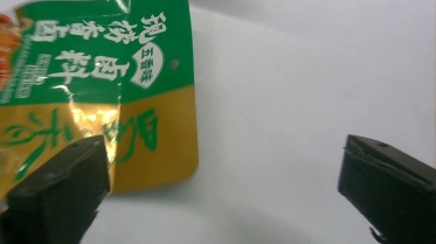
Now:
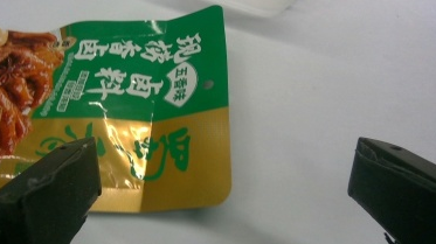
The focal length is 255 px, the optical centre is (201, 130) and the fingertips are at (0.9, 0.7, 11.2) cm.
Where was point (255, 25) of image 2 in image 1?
[220, 3]
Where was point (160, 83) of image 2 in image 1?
[126, 64]
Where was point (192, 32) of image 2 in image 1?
[156, 11]
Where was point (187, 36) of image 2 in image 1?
[152, 16]
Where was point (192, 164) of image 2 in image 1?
[160, 142]
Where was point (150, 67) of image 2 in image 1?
[114, 48]
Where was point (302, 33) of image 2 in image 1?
[266, 11]
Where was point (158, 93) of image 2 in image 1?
[124, 75]
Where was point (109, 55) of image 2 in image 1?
[70, 36]
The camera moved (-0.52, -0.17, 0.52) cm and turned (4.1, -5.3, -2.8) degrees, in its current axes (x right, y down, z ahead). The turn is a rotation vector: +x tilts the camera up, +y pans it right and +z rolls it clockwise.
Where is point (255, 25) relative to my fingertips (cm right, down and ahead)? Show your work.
Match in image 1: (220, 3)
Lens distortion: small
Corrected for the turn = (220, 3) rotated by (-4.1, 5.3, 2.8) degrees = (249, 25)
Parallax in x = 249 - 255 = -6 px, too small to triangulate
Depth by eye: about 24.5 cm
Right of the camera = (x - centre x) * depth / focal length = (255 - 201) * 24.5 / 255 = 5.2 cm
Down from the camera = (y - centre y) * depth / focal length = (25 - 130) * 24.5 / 255 = -10.1 cm
Offset = (right, down, depth) - fingertips = (5.2, -10.1, 24.5) - (0.9, 0.7, 11.2) = (4.3, -10.8, 13.3) cm
Would the fingertips close on that exact spot? no
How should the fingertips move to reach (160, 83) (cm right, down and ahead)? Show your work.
Match in image 1: (126, 64)
Lens distortion: small
Corrected for the turn = (126, 64) rotated by (-4.1, 5.3, 2.8) degrees = (155, 81)
Parallax in x = 155 - 160 = -5 px, too small to triangulate
Depth by eye: about 18.8 cm
Right of the camera = (x - centre x) * depth / focal length = (160 - 201) * 18.8 / 255 = -3.0 cm
Down from the camera = (y - centre y) * depth / focal length = (83 - 130) * 18.8 / 255 = -3.5 cm
Offset = (right, down, depth) - fingertips = (-3.0, -3.5, 18.8) - (0.9, 0.7, 11.2) = (-3.9, -4.2, 7.6) cm
Would the fingertips close on that exact spot? no
